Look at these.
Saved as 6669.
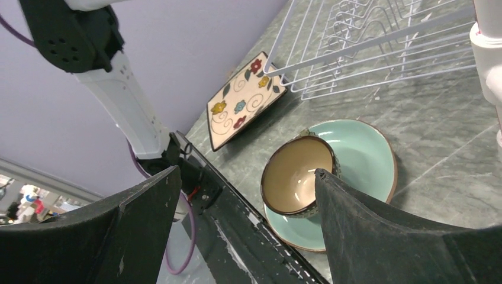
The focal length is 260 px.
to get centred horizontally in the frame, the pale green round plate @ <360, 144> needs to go left.
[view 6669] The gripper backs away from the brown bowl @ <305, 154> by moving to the left.
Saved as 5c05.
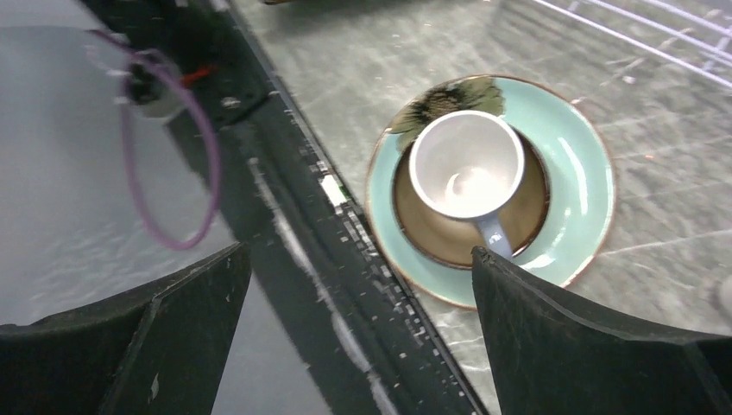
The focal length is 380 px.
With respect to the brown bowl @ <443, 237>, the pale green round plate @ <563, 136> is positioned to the right in the frame.
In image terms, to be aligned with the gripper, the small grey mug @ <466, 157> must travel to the left.
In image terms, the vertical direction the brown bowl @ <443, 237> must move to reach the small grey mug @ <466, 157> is up.
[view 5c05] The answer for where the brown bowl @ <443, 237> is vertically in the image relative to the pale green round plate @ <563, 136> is down.
